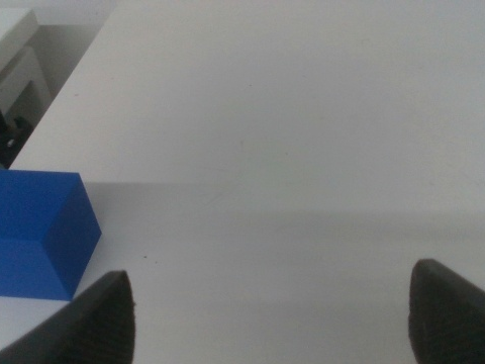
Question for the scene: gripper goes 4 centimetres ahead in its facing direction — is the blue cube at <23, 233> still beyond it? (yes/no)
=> yes
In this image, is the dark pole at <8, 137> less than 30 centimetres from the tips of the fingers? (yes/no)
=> no
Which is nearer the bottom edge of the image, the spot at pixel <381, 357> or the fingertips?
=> the spot at pixel <381, 357>
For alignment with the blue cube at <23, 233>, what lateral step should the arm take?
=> left 4.5 inches
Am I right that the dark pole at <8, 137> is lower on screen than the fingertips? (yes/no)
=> no
